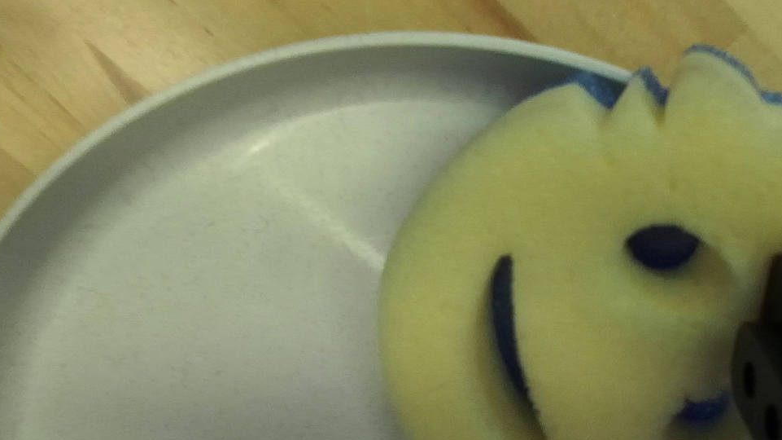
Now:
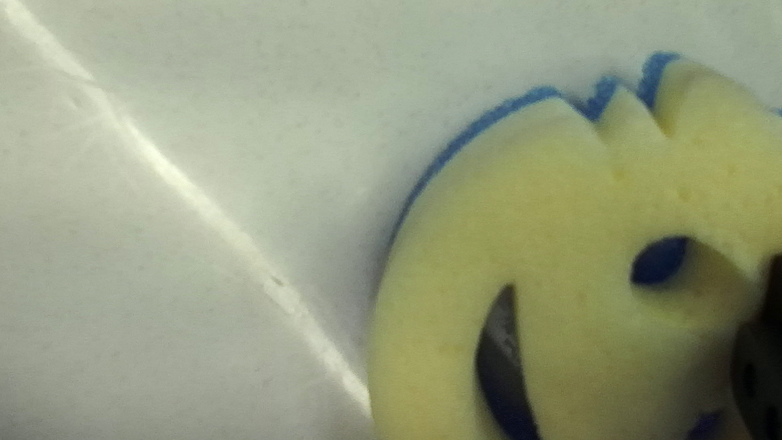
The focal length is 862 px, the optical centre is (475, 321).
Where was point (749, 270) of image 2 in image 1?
moved
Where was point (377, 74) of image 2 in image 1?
hidden
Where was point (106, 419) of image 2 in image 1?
out of view
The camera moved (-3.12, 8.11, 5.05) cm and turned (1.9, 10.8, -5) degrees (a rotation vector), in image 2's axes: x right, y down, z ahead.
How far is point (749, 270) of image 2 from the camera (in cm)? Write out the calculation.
Match in image 1: it moved, so can't triangulate
Estimated depth ≈ 15.0 cm
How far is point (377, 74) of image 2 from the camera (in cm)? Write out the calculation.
Match in image 1: hidden, so can't triangulate
Estimated depth ≈ 17.4 cm
